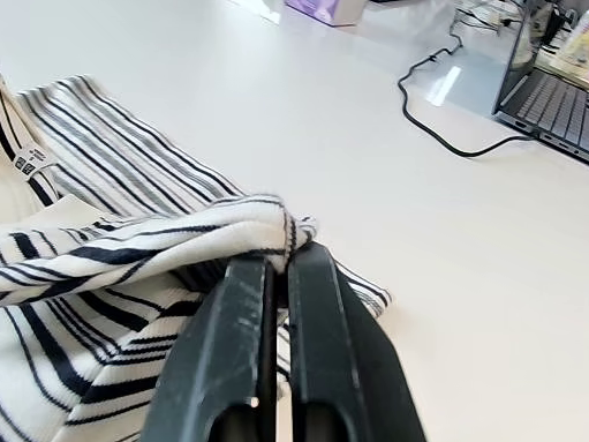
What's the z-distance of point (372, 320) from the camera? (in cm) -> About 6.6 centimetres from the camera.
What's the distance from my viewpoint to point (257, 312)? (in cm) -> Around 6.5 centimetres.
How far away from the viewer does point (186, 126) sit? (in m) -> Roughly 0.317 metres from the viewpoint.
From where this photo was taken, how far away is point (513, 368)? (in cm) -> 22.4 centimetres or so.
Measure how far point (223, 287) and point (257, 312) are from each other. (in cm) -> Roughly 1.0 centimetres in a straight line.
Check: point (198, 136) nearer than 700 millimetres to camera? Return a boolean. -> True
